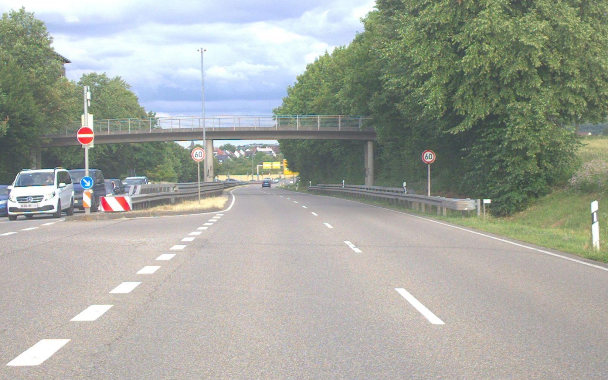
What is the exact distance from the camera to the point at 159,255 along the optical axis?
77.2 feet

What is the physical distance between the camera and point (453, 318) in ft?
44.7

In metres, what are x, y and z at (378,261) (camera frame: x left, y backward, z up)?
(-1.31, -22.25, -1.24)

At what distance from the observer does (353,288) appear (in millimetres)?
17024

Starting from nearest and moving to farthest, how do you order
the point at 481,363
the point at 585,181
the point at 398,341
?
the point at 481,363 < the point at 398,341 < the point at 585,181

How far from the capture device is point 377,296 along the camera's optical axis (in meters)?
15.8

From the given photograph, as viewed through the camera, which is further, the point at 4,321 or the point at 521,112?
the point at 521,112

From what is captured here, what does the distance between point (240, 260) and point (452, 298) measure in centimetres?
725

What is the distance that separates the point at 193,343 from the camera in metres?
11.5

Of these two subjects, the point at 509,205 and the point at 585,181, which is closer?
the point at 585,181

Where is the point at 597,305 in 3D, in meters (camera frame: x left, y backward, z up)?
(-3.44, -14.91, -1.35)

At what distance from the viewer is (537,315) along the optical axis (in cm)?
1389

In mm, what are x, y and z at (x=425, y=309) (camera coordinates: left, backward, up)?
(-1380, -14398, -1342)

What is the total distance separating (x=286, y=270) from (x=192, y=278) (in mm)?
2060

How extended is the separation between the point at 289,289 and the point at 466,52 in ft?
112

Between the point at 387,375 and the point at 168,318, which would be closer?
the point at 387,375

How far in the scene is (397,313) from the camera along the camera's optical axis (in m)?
14.1

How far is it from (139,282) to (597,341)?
7.70 m

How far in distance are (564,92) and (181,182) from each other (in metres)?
24.2

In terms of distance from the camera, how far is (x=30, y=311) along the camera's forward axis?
45.8ft

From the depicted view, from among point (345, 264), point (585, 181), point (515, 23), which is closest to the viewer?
point (345, 264)

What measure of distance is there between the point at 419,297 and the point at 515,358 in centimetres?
521

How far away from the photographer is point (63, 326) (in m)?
12.5
